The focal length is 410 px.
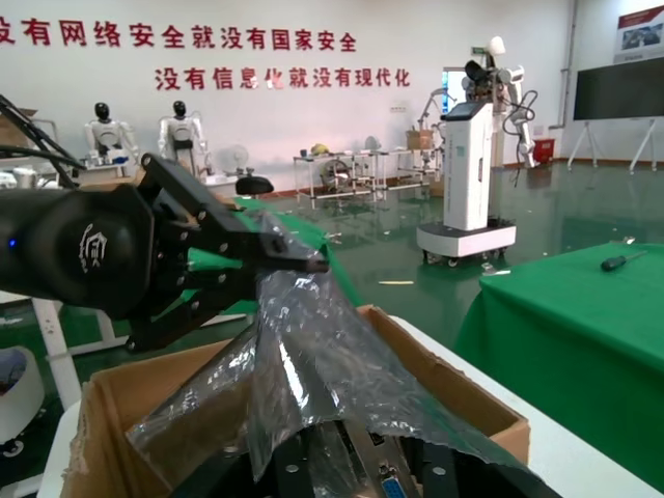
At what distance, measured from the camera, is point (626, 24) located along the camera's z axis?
655.5 cm

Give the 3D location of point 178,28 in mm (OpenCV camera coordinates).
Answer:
(-2072, -2979, 5376)

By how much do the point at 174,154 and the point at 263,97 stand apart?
1584mm

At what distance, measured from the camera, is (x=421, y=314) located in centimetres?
246.1

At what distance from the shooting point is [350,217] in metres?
5.054

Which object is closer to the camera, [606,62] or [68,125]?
[68,125]

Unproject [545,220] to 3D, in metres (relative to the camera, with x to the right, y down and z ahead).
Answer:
(2.222, -0.327, 4.257)

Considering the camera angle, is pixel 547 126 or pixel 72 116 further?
pixel 547 126

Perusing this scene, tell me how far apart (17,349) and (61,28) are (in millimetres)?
4773

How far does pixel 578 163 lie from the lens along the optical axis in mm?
7503

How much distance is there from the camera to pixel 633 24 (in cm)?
647.7

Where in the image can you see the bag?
(312,363)

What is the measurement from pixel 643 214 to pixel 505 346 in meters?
4.430

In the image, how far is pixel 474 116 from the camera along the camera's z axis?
2836 millimetres

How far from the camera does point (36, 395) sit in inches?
61.80

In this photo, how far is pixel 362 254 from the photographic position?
3.646 metres

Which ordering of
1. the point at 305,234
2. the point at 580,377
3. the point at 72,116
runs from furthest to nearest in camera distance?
the point at 72,116 → the point at 305,234 → the point at 580,377

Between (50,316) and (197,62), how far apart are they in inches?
207.24
